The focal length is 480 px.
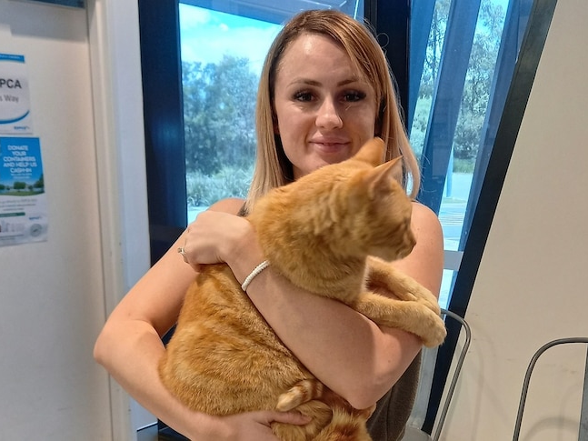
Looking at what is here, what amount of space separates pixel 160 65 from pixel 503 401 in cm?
231

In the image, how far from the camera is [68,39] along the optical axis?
241 centimetres

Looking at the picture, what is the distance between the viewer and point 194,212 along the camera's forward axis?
2752 millimetres

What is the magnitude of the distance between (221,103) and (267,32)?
511 mm

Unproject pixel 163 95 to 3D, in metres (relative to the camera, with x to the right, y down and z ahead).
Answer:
(-0.67, -0.64, 2.54)

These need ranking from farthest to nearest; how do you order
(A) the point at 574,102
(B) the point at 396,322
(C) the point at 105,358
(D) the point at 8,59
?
(D) the point at 8,59 > (A) the point at 574,102 > (C) the point at 105,358 > (B) the point at 396,322

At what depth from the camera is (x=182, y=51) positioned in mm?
2595

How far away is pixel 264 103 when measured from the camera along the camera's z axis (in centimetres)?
128

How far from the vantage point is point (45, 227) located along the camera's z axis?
8.01 ft

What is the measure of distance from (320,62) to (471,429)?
1.91 m

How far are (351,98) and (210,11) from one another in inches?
73.2

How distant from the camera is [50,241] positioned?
97.0 inches

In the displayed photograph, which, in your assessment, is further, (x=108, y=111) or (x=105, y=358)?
(x=108, y=111)

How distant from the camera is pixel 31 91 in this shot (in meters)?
2.34

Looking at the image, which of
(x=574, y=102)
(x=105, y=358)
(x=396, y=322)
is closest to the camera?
(x=396, y=322)

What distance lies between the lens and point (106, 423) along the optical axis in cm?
270

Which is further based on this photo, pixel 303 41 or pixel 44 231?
pixel 44 231

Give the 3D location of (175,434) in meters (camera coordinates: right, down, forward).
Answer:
(-0.63, 1.15, 2.64)

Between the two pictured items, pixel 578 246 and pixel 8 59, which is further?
pixel 8 59

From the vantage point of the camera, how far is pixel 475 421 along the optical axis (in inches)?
85.8

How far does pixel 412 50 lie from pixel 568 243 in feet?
4.63

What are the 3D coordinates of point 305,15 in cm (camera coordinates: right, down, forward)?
(3, -50, 118)

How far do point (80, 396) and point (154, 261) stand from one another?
0.81 meters
